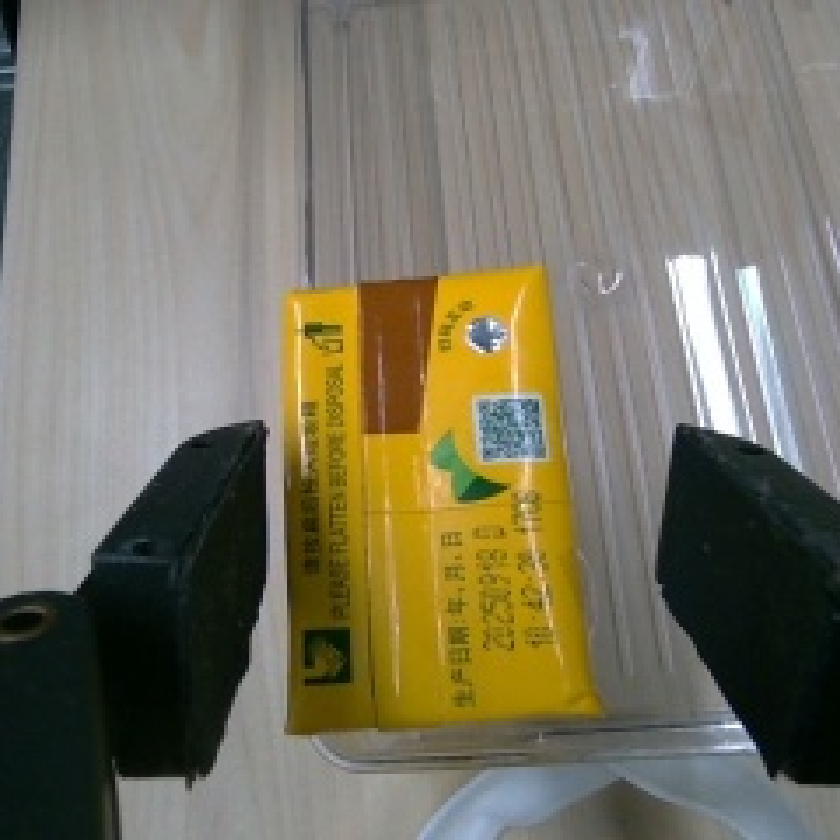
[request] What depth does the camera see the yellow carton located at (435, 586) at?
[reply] 3.9 in.
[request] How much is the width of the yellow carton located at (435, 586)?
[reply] 1.5 in.
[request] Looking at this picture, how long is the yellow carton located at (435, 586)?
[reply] 2.4 in.
